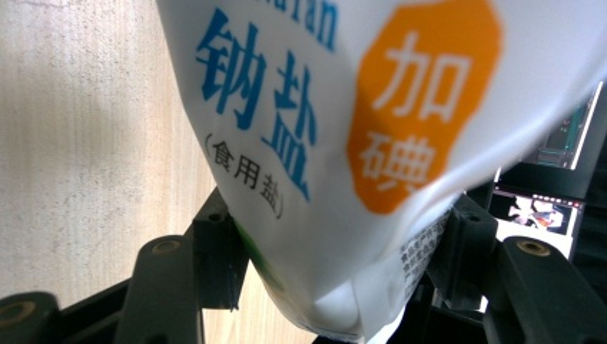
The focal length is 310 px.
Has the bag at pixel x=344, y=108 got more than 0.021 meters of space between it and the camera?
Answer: yes
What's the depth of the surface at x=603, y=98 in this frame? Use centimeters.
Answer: 119 centimeters
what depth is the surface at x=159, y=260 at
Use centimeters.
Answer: 7 centimeters
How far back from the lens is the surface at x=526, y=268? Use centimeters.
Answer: 6 centimeters
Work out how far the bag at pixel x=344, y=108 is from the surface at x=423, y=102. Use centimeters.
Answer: 1 centimeter
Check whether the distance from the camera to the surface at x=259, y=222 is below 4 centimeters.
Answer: no
